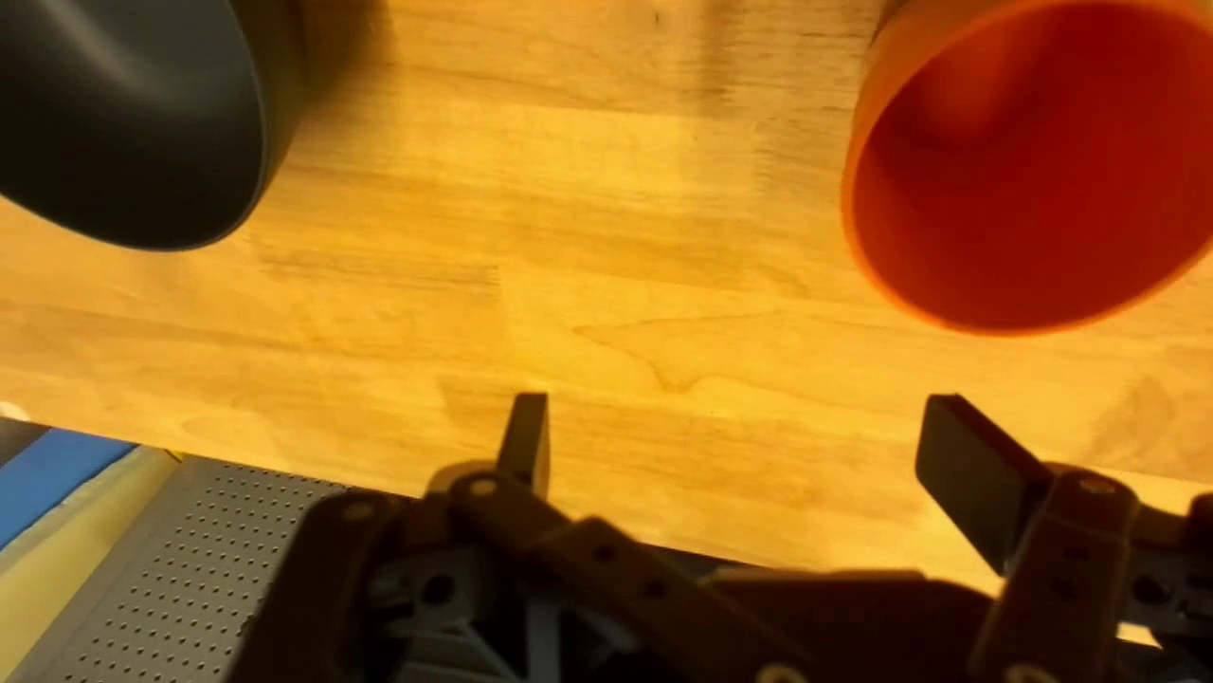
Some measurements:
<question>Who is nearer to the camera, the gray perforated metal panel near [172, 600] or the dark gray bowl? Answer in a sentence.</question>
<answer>I'd say the dark gray bowl.</answer>
